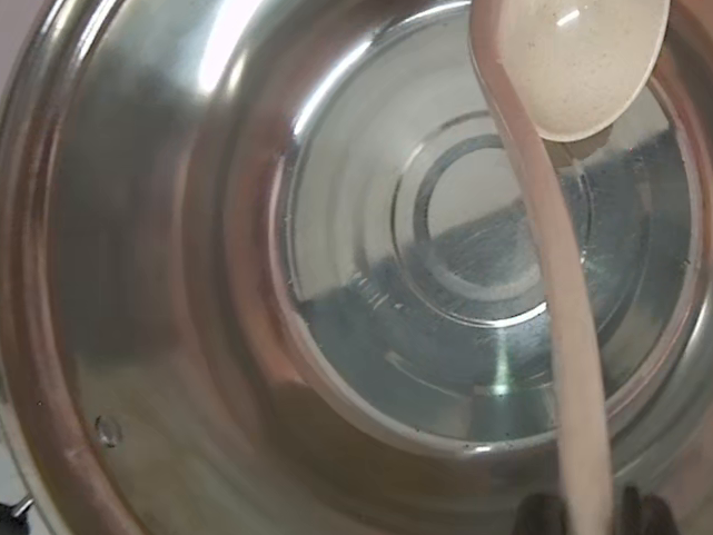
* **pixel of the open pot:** column 85, row 111
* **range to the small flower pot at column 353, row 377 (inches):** no small flower pot visible
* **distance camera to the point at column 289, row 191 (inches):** 13
